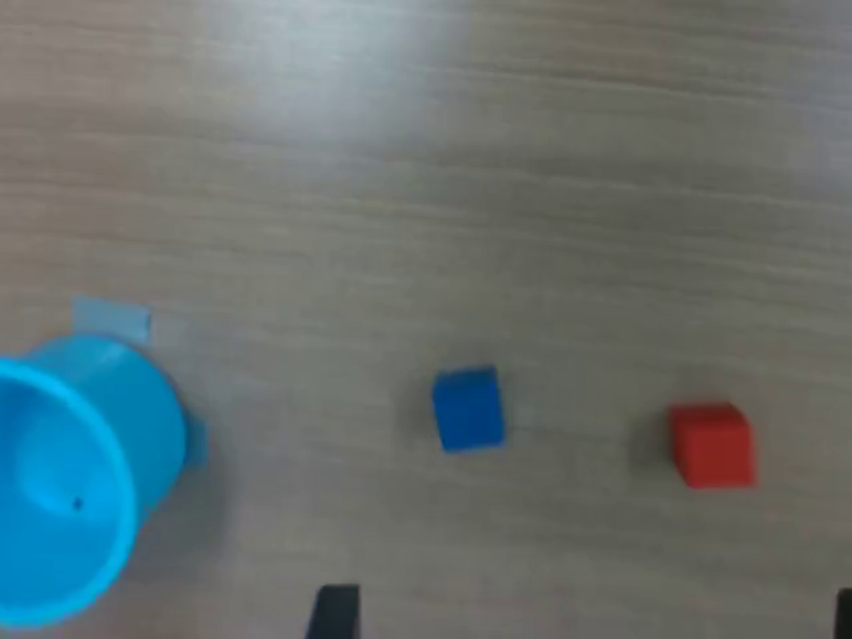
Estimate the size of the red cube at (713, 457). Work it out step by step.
True size ≈ 3.4 cm
Edge pixels: (710, 404), (715, 488)
Apparent size = √((715 - 710)² + (488 - 404)²) = 84 px
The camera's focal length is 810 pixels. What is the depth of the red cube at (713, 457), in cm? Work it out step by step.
Distance from the camera = focal length × true size / apparent size = 810 × 3.4 / 84 = 32.8 cm
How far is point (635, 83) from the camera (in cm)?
31.8
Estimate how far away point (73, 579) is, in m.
0.307
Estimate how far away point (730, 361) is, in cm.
33.5
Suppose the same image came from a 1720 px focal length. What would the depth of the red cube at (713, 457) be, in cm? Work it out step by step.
Distance from the camera = focal length × true size / apparent size = 1720 × 3.4 / 84 = 69.6 cm
